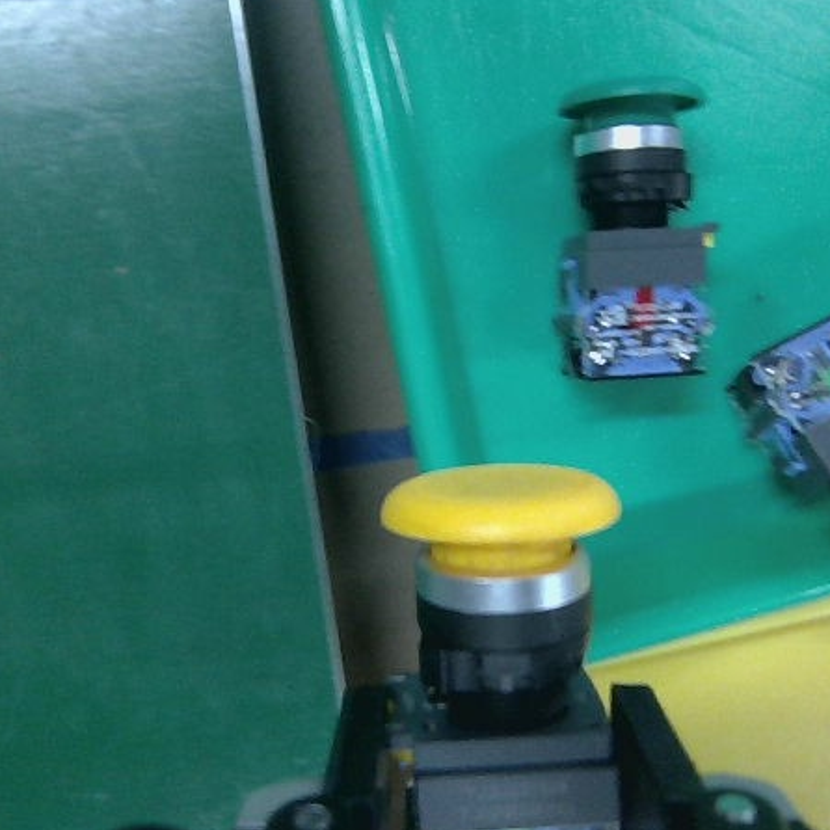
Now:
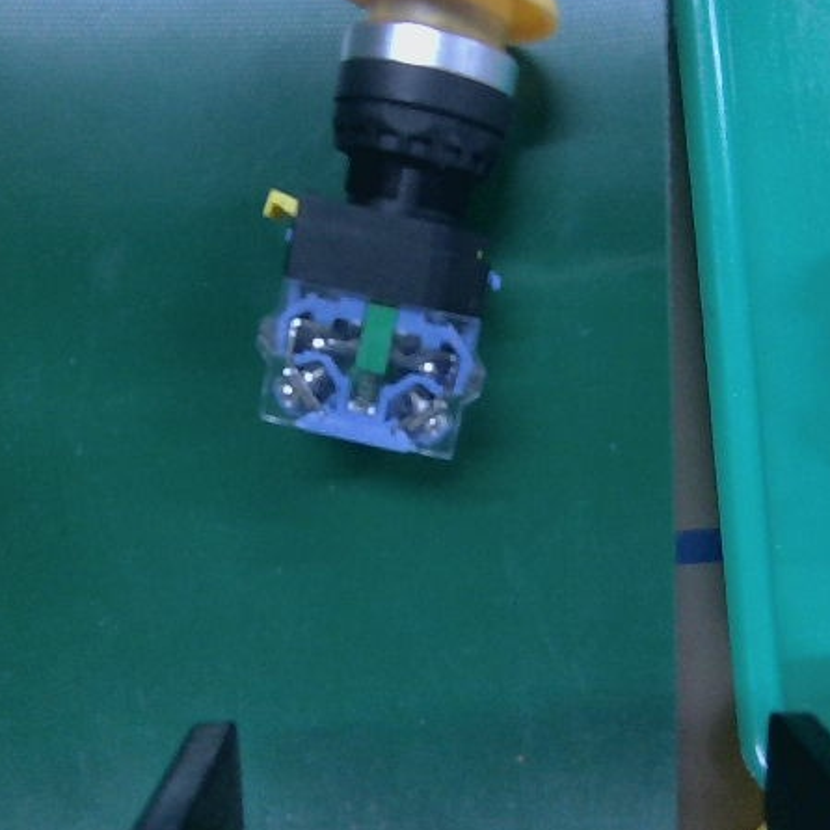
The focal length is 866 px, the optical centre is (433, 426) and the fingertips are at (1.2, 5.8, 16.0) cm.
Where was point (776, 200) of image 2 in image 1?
[444, 105]
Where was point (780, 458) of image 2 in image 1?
[477, 346]
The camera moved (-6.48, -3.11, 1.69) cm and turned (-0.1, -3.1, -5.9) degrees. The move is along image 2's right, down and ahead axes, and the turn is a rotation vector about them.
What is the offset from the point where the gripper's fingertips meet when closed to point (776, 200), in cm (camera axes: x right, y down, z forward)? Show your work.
Match in image 1: (444, 105)
Lens distortion: small
Without the rotation = (444, 105) rotated by (0.1, 3.1, 5.9) degrees = (524, 108)
Shift in x = 524 - 776 = -252 px
Pixels from centre = 524 - 433 = 91 px
Depth = (focal length * move right - pixels from centre * move ahead) / shift = (866 * (-6.48) - 91 * 1.69) / (-252) = (-5611.68 - 153.79) / (-252) = -5765.47 / (-252) = 22.9 cm
Right of the camera = (x - centre x) * depth / focal length = (776 - 433) * 22.9 / 866 = 9.1 cm
Down from the camera = (y - centre y) * depth / focal length = (200 - 426) * 22.9 / 866 = -6.0 cm
Offset = (right, down, depth) - fingertips = (9.1, -6.0, 22.9) - (1.2, 5.8, 16.0) = (7.9, -11.8, 6.9) cm
Would the fingertips close on that exact spot? no
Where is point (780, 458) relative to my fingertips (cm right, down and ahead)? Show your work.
Match in image 1: (477, 346)
Lens distortion: small
Without the rotation = (477, 346) rotated by (0.1, 3.1, 5.9) degrees = (532, 352)
Shift in x = 532 - 780 = -248 px
Pixels from centre = 532 - 433 = 99 px
Depth = (focal length * move right - pixels from centre * move ahead) / shift = (866 * (-6.48) - 99 * 1.69) / (-248) = (-5611.68 - 167.31) / (-248) = -5778.99 / (-248) = 23.3 cm
Right of the camera = (x - centre x) * depth / focal length = (780 - 433) * 23.3 / 866 = 9.3 cm
Down from the camera = (y - centre y) * depth / focal length = (458 - 426) * 23.3 / 866 = 0.9 cm
Offset = (right, down, depth) - fingertips = (9.3, 0.9, 23.3) - (1.2, 5.8, 16.0) = (8.1, -4.9, 7.3) cm
Would the fingertips close on that exact spot? no
